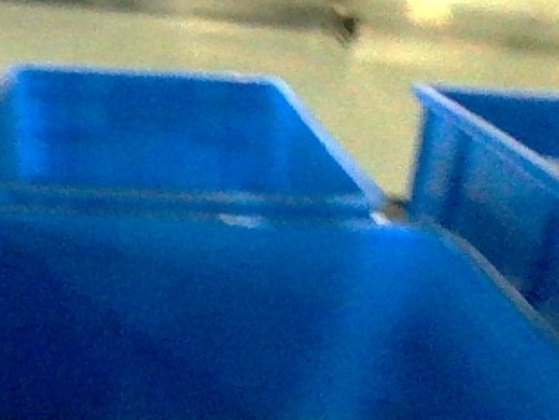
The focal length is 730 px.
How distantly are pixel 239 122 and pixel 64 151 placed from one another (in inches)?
8.49

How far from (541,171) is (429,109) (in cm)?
26.4

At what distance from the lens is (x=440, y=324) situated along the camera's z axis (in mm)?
461

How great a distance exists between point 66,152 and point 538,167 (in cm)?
53.1

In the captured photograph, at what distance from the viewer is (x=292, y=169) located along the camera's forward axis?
767mm

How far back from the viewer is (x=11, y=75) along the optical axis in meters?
0.79

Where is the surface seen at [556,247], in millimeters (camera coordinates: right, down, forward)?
(226, 32, 624)

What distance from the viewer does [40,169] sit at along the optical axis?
0.88 meters

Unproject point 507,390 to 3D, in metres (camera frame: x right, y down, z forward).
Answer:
(0.117, 0.094, 0.385)

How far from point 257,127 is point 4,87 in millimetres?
299

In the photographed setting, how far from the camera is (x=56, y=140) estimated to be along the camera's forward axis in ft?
2.85

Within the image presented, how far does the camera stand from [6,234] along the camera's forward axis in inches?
16.87

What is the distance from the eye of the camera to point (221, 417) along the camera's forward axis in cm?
50.6

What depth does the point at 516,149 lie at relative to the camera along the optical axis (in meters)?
0.69

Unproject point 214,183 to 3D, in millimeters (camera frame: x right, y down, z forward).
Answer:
(-82, -32, 909)

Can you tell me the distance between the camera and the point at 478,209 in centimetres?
76.9
